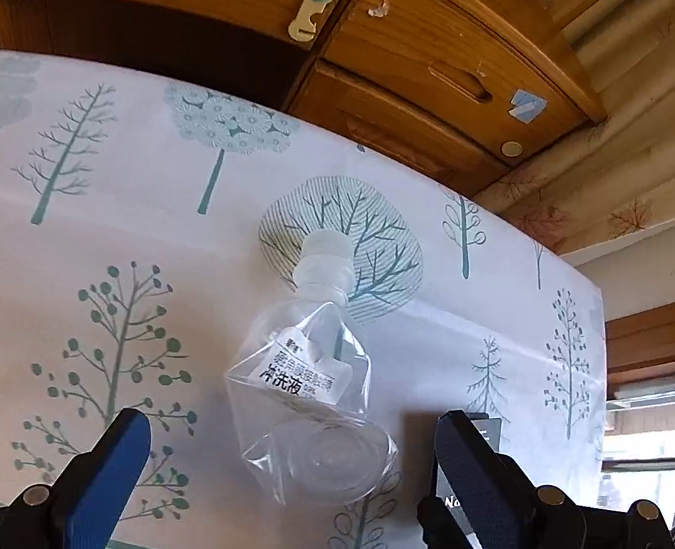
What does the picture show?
A gripper is over a table with a tree-print cloth, where a clear, dented bottle lies near a small dark object, with wooden drawers and a curtain behind.
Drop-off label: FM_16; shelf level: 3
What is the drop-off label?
FM_16
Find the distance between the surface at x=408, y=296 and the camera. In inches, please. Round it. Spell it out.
Nine inches
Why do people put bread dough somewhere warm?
To help it rise
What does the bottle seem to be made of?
Plastic
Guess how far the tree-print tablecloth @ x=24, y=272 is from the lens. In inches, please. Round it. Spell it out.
Five inches
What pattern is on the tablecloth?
It has green and teal trees printed on a white background.
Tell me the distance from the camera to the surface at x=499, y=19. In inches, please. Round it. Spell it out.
Thirteen inches
